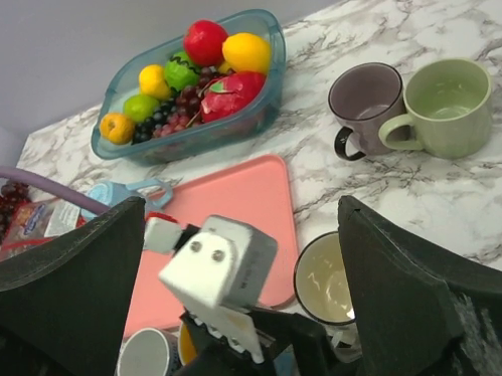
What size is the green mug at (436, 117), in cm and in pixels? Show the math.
Real span ≈ 11.0 cm
Opposite edges: (431, 153), (447, 59)
Apparent span = √((447 − 431)² + (153 − 59)²) = 95 px
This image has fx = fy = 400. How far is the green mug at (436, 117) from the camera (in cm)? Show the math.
Depth = focal length × real span ÷ apparent span = 400 × 11.0 ÷ 95 = 46.3 cm
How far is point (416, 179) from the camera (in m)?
0.478
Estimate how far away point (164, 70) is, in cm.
73.9
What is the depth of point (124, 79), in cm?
78.8
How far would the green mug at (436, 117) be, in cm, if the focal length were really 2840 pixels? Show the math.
Depth = focal length × real span ÷ apparent span = 2840 × 11.0 ÷ 95 = 328.8 cm
